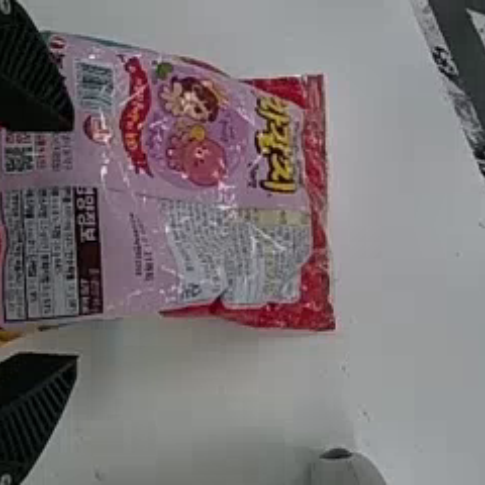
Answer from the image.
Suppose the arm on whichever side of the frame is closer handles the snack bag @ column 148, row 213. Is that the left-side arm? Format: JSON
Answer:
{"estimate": "yes"}
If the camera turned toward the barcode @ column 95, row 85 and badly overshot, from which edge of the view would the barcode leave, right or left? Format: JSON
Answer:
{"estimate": "right"}
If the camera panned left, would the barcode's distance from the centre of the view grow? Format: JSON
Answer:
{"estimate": "no"}
